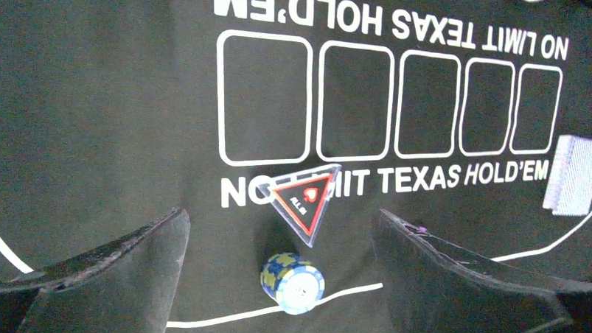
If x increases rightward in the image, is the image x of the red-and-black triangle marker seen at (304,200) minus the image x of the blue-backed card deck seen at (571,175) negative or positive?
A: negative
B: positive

A

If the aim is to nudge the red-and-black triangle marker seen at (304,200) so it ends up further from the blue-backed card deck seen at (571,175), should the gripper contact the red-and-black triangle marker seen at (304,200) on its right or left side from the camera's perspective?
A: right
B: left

A

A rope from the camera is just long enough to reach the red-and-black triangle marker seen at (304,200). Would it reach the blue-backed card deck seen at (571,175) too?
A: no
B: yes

A

